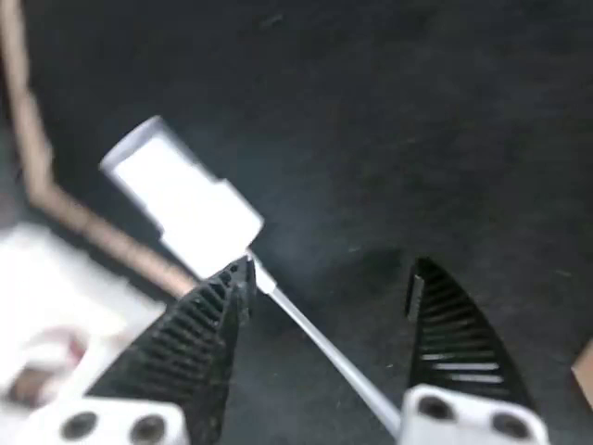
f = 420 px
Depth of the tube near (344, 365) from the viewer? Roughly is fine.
~6 in
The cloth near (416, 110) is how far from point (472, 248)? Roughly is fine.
~2 in
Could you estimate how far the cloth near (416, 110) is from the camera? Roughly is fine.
~4 in
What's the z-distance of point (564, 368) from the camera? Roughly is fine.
~6 in
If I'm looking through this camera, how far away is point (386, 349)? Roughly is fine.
~6 in
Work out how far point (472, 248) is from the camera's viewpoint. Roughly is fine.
~5 in
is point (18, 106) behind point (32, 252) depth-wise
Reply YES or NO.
NO
